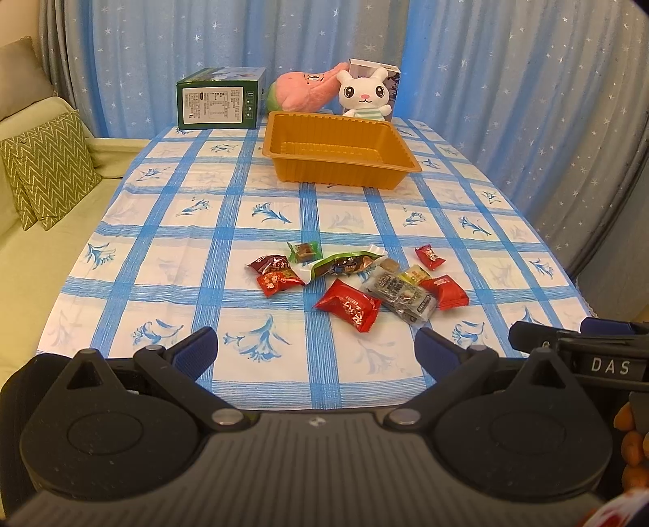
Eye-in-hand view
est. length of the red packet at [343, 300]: 6.0 cm
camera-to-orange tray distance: 63.2 cm
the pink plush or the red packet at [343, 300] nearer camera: The red packet
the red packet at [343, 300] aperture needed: 3.5 cm
